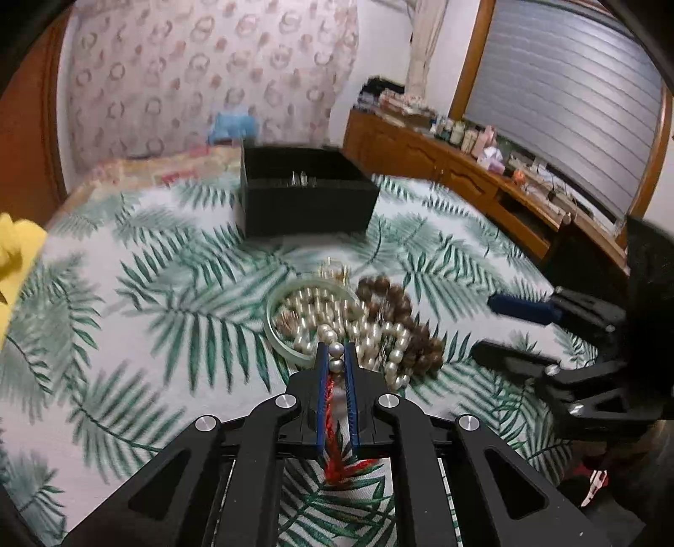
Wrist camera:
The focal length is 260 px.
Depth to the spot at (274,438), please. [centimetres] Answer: It's 6.4cm away.
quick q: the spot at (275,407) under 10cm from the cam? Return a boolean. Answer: true
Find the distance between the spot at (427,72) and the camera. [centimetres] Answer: Looks like 148.9cm.
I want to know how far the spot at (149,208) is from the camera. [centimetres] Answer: Approximately 23.6cm.
